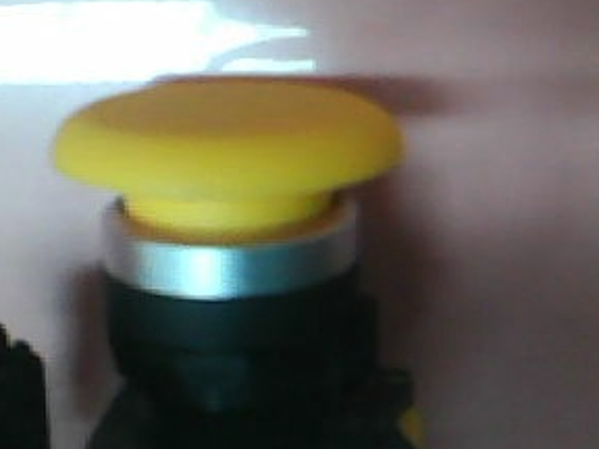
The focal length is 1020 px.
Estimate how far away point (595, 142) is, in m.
0.14
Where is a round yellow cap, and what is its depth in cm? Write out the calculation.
Pixel: (219, 156)
Edges: (55, 159), (398, 159)
Apparent span = 398 - 55 = 343 px
Actual span ≈ 3.8 cm
Depth = focal length × actual span / apparent span = 1020 × 3.8 / 343 = 11.3 cm
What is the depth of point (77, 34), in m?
0.14
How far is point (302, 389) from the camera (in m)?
0.11
